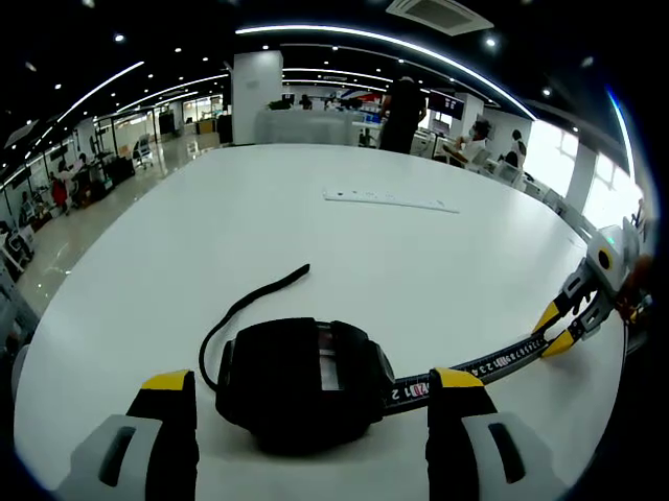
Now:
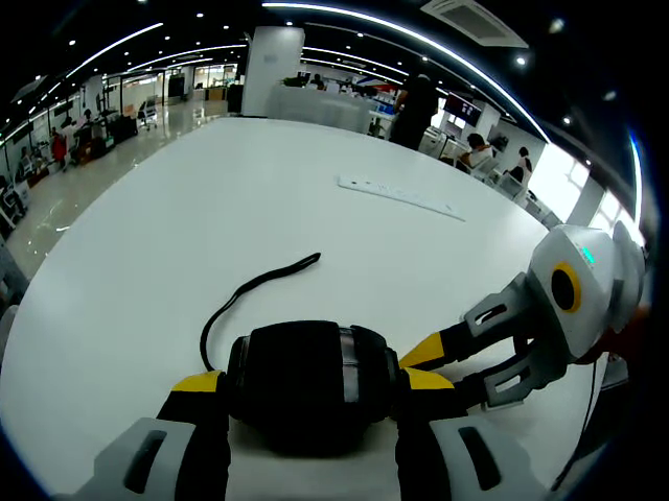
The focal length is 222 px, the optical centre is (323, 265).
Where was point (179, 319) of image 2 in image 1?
[180, 339]
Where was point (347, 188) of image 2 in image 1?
[334, 200]
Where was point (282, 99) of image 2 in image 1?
[270, 123]
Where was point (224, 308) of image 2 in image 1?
[219, 326]
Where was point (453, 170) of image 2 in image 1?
[445, 167]
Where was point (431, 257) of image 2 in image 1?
[427, 254]
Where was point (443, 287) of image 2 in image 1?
[443, 282]
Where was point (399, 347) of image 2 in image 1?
[399, 347]
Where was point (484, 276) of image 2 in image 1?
[486, 264]
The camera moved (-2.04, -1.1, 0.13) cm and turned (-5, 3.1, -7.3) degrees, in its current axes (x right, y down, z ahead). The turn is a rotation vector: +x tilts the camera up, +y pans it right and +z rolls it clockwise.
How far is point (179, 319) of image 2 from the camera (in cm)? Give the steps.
Match in image 1: (180, 339)
Lens distortion: too large to triangulate
Estimated depth ~ 15.4 cm
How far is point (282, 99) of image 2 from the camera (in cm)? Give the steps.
Match in image 1: (270, 123)
Lens distortion: too large to triangulate
Estimated depth ~ 84.4 cm
